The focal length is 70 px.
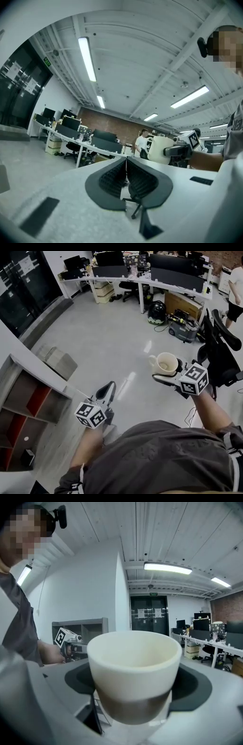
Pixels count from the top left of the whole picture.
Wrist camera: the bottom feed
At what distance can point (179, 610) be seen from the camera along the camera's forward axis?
9.723ft

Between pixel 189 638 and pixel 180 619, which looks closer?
pixel 189 638

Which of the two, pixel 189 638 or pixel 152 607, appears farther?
pixel 152 607

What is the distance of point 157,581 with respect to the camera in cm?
209.1

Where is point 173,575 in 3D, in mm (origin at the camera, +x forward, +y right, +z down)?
(1794, 1727, -1685)

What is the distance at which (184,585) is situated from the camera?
195.7cm

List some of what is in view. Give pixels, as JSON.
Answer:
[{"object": "cup", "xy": [134, 668]}]

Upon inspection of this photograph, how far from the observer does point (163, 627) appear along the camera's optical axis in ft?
10.56

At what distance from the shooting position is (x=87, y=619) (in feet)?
3.01

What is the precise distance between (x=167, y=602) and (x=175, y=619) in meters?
1.02

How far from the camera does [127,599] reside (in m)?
2.02

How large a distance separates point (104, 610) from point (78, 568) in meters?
0.97

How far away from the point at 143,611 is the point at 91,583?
2.98 metres

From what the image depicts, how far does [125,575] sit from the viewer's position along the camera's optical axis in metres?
1.72

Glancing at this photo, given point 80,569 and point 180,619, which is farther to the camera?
point 180,619

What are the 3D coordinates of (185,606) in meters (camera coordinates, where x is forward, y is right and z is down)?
(2.897, 3.370, -0.935)

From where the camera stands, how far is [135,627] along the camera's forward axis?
355.6 centimetres

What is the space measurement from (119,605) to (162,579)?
231.6cm
